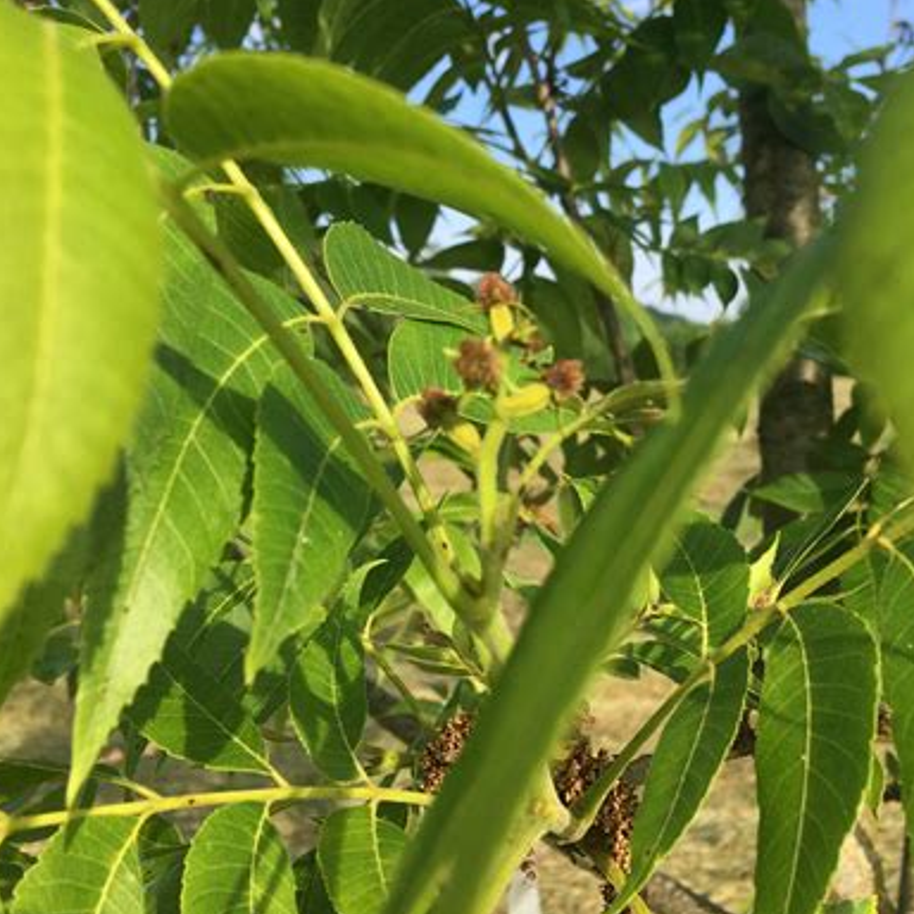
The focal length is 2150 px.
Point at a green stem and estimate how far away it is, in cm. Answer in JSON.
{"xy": [315, 391], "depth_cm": 44.8}
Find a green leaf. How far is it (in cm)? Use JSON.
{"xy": [574, 639], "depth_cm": 32.9}
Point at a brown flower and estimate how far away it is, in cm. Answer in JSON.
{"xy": [612, 848], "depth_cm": 59.0}
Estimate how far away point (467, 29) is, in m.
0.953
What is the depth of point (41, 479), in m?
0.335
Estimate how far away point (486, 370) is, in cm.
46.6
